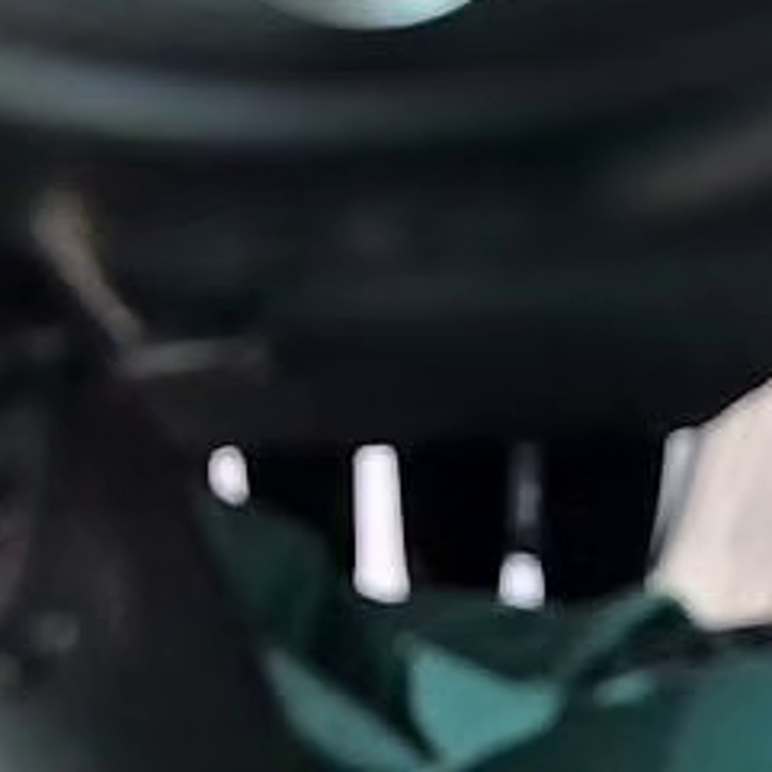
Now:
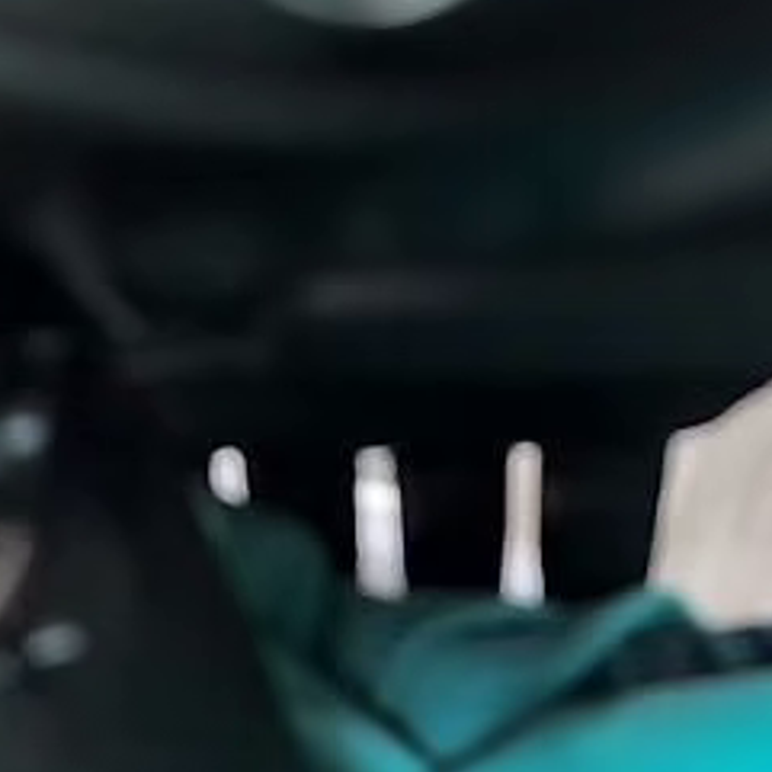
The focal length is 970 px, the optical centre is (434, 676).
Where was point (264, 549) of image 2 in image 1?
on the gripper
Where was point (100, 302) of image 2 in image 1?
on the gripper
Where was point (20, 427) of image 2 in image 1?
moved
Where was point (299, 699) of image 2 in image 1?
on the gripper
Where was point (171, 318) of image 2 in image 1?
on the gripper
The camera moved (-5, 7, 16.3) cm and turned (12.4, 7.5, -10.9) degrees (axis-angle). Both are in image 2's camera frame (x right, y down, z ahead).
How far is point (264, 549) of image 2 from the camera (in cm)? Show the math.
Match in image 1: it moves with the camera, so can't triangulate
Estimated depth ≈ 8.8 cm
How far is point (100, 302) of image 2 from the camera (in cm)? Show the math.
Match in image 1: it moves with the camera, so can't triangulate
Estimated depth ≈ 6.0 cm
